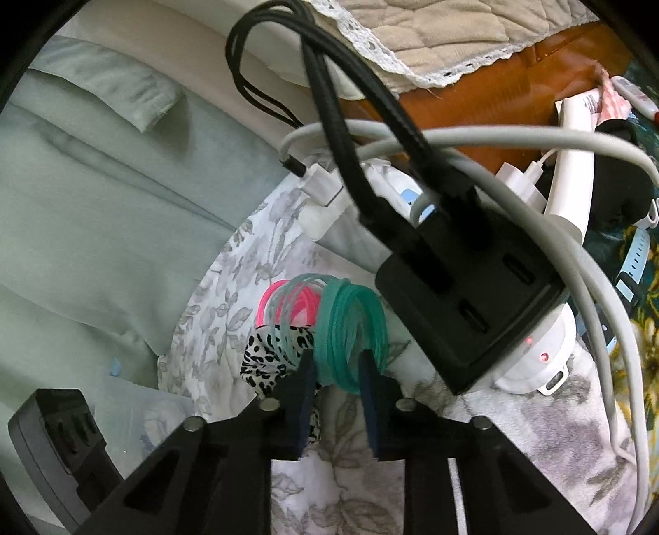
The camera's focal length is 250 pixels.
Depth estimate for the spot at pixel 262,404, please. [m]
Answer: roughly 0.078 m
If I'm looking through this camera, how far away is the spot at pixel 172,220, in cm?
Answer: roughly 28.8 cm
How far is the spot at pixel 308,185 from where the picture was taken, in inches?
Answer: roughly 4.0 in
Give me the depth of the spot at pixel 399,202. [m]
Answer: roughly 0.116 m
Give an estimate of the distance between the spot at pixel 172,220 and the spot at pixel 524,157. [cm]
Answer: roughly 41.3 cm
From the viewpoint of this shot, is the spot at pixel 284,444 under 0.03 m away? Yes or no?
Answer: no
